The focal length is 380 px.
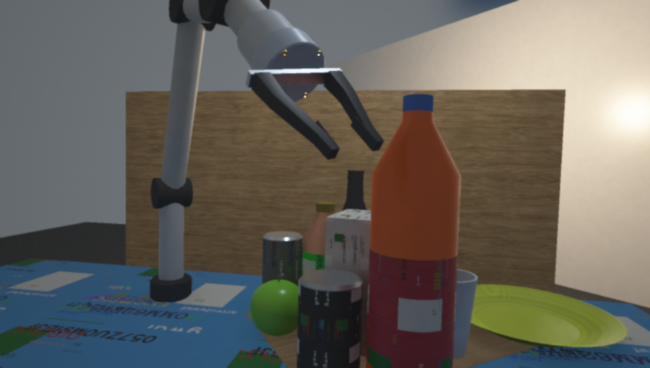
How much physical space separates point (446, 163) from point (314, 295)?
19.5 cm

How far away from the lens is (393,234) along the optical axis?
1.177 ft

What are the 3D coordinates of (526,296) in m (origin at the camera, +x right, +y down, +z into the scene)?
(0.359, 0.200, 0.682)

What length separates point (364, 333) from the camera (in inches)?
18.96

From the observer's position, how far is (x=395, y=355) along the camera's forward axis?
0.36 meters

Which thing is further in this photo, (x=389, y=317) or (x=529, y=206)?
(x=529, y=206)

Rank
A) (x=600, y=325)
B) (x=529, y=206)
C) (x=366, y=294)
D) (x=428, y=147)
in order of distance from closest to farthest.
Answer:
(x=428, y=147)
(x=366, y=294)
(x=600, y=325)
(x=529, y=206)

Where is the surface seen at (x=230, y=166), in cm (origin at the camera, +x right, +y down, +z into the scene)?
(-29.2, -5.3, 118.3)

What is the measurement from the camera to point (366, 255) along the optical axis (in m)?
0.48

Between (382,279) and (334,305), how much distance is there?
71mm

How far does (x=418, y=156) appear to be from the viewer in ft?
1.17

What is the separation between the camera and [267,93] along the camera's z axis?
0.30 meters

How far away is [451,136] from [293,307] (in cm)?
74.8

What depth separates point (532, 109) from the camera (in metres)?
1.04

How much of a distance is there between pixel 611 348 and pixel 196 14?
71.0 centimetres

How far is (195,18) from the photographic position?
0.52 m

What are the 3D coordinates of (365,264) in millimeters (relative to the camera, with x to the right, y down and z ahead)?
(50, 101, 478)

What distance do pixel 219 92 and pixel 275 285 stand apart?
0.81 meters

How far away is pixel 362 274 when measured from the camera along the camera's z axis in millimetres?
479

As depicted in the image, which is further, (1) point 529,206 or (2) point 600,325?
(1) point 529,206

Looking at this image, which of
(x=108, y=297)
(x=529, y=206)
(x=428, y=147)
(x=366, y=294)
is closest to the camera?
(x=428, y=147)

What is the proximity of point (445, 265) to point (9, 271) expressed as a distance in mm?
896
